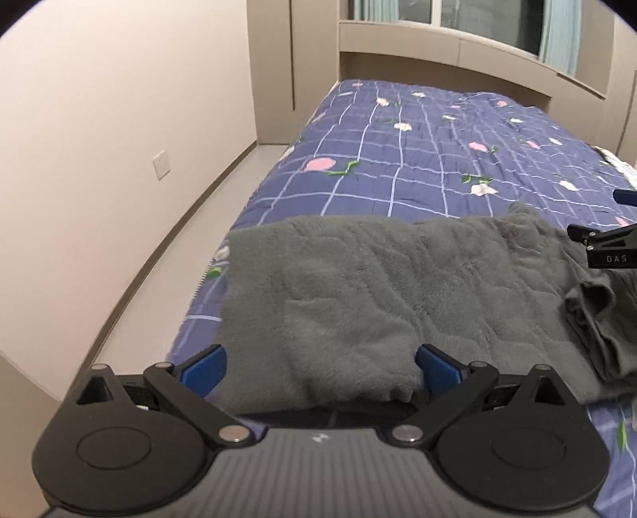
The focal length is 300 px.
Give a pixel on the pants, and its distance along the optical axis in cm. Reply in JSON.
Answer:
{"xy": [358, 303], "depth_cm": 19.2}

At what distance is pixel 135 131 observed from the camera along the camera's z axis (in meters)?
0.804

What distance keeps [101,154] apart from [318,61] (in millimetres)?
1345

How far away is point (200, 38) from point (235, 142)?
68.4 centimetres

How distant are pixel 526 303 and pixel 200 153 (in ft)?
4.668

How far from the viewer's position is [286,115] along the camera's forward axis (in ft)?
5.657

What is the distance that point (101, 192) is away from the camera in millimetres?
728

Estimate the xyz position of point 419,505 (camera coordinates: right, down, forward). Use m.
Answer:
(0.017, 0.040, 0.038)

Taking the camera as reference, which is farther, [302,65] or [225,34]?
[302,65]

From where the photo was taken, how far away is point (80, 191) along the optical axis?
0.638m

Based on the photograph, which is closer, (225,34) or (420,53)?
(225,34)

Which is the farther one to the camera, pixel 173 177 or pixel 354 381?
pixel 173 177

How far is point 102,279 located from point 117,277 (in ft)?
0.243

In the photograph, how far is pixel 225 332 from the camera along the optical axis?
0.185 meters

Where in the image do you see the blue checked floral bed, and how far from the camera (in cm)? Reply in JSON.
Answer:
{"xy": [418, 159], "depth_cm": 43.9}

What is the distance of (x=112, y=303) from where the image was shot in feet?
2.789

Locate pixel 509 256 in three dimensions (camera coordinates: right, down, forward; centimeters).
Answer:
(17.3, -1.8, 23.4)

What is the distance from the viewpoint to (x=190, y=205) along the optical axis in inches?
49.65

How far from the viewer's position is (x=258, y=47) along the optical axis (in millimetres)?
1392
